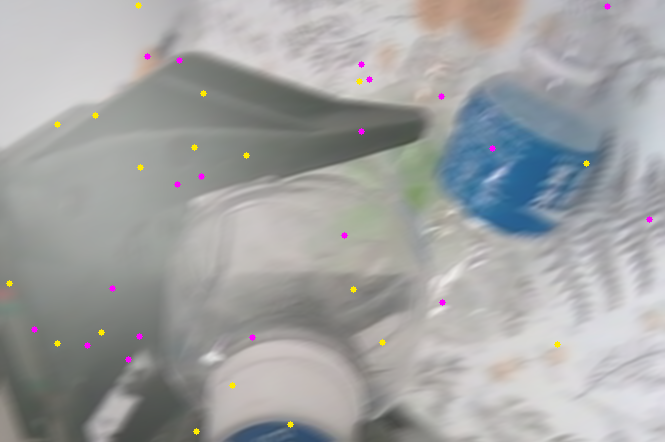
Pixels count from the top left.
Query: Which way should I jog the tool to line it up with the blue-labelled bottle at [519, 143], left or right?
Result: right
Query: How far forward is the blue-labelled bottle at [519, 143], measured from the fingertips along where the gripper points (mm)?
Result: 182
